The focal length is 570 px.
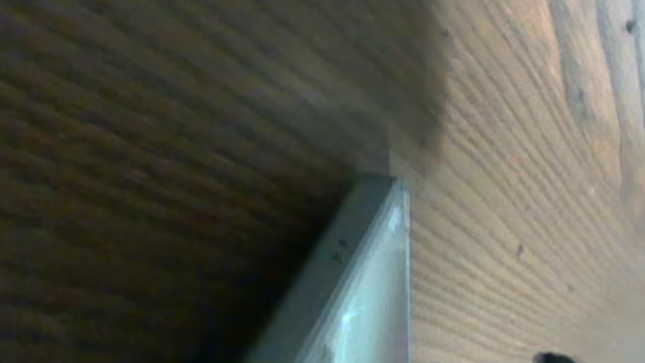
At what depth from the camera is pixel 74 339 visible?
0.08 metres

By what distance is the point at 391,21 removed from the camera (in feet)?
0.32

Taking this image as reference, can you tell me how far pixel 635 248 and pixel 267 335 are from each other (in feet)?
0.82

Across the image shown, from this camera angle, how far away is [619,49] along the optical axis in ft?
0.53

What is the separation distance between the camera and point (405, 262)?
0.12 metres

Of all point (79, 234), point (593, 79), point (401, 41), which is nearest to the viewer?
point (79, 234)

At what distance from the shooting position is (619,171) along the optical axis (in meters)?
0.20

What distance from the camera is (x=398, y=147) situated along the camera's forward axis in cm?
11.1

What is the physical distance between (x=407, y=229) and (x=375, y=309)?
0.03 m

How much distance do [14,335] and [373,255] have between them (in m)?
0.05

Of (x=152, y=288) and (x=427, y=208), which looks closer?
(x=152, y=288)

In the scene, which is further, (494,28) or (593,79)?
(593,79)

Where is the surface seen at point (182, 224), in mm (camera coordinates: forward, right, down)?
(86, -20, 6)

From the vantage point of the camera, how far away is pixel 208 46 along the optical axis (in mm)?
77

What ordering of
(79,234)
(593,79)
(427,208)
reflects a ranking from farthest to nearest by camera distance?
1. (593,79)
2. (427,208)
3. (79,234)

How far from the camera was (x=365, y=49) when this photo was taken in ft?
0.31

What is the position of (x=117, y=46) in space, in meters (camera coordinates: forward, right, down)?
(0.070, -0.024, -0.016)

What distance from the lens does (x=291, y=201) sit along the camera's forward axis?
0.323 ft

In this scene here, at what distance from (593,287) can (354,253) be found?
195 mm

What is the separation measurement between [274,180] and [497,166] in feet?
0.23

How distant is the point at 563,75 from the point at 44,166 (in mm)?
125

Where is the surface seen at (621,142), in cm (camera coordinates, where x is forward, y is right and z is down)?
(19.4, 10.9, -1.4)
